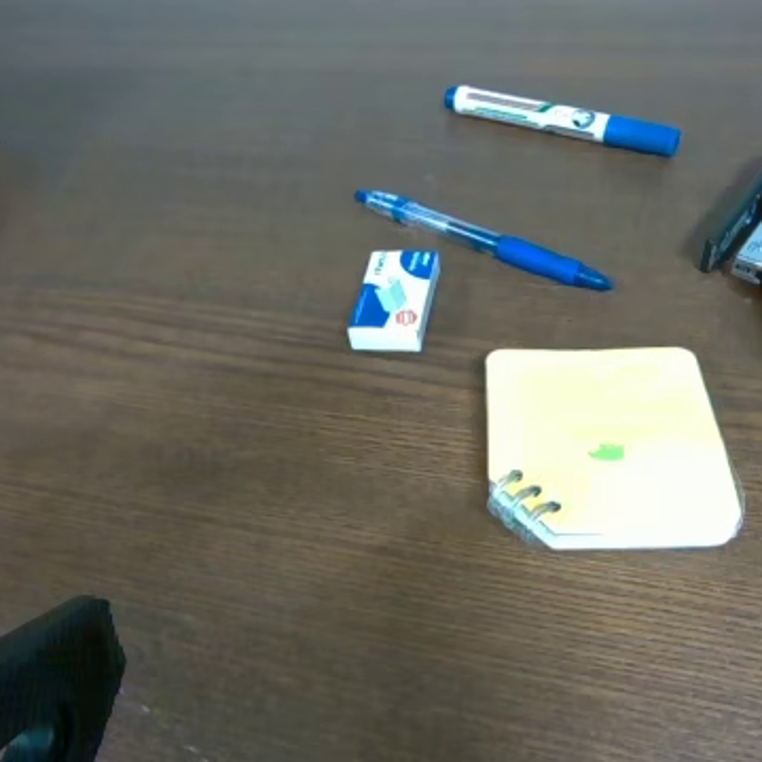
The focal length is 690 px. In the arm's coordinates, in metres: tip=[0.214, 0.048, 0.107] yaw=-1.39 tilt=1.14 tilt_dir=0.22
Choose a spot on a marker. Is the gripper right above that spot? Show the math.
Marker: pixel (561, 121)
Going straight down, the gripper lands: below the picture
Gap right in the picture ~ 0.052 m
Gap up in the picture ~ 0.326 m
Picture right, in the arm's axes = (cos(yaw), sin(yaw)) = (cos(-1.39), sin(-1.39)) = (0.180, -0.984)
Picture up, in the arm's axes = (-sin(yaw), cos(yaw)) = (0.984, 0.180)
Move = gap right * picture right + gap up * picture up = 0.052 * (0.180, -0.984) + 0.326 * (0.984, 0.180) = (0.330, 0.008) m
Goal = tip + move = (0.214, 0.048) + (0.330, 0.008) = (0.544, 0.056) m
Distance to move = sqrt(0.330**2 + 0.008**2) = 0.330 m
Lined up (within 0.02 m)? 0.330 >= 0.02, so no
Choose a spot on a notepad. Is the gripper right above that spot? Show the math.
Notepad: pixel (612, 449)
Going straight down, the gripper lands: below the picture
Gap right in the picture ~ 0.048 m
Gap up in the picture ~ 0.103 m
Picture right, in the arm's axes = (cos(yaw), sin(yaw)) = (cos(-1.39), sin(-1.39)) = (0.180, -0.984)
Picture up, in the arm's axes = (-sin(yaw), cos(yaw)) = (0.984, 0.180)
Move = gap right * picture right + gap up * picture up = 0.048 * (0.180, -0.984) + 0.103 * (0.984, 0.180) = (0.110, -0.029) m
Goal = tip + move = (0.214, 0.048) + (0.110, -0.029) = (0.324, 0.019) m
Distance to move = sqrt(0.110**2 + (-0.029)**2) = 0.114 m
Lined up (within 0.02 m)? 0.114 >= 0.02, so no
